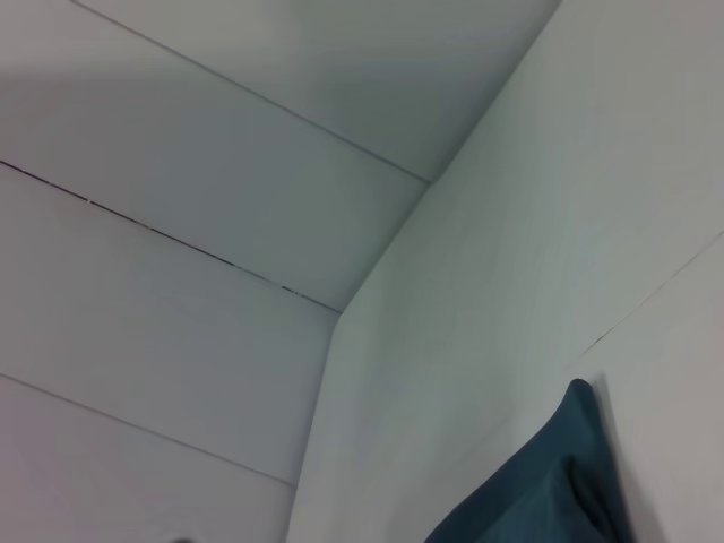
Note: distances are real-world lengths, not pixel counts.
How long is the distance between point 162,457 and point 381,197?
543 mm

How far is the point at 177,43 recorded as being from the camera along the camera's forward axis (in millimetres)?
1017

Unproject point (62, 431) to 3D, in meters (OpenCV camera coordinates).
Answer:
(-0.447, 0.230, 1.010)

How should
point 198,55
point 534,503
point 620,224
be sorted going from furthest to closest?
point 198,55 → point 620,224 → point 534,503

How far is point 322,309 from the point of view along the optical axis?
53.19 inches

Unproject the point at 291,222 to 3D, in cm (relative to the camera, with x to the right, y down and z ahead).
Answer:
(-13.8, -9.2, 121.8)

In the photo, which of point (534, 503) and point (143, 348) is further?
point (143, 348)

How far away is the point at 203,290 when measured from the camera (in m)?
1.251

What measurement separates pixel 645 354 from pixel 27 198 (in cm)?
109.7

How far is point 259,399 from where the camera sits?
1.179 m

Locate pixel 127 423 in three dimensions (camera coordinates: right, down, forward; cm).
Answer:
(-37.0, 23.0, 105.9)

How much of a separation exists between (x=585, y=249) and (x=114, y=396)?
799mm

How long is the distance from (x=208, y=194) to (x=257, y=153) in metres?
0.129

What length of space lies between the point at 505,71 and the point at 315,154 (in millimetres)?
325

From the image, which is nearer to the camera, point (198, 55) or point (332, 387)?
point (198, 55)

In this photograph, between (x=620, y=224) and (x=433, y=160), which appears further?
(x=433, y=160)

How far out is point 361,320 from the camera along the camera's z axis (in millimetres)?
1186

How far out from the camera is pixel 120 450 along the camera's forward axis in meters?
1.031

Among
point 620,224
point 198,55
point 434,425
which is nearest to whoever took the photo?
point 620,224

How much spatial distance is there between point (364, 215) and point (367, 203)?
0.028 meters

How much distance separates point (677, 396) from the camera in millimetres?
381

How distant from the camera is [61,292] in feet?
3.706

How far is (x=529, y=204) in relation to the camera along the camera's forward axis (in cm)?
70.2
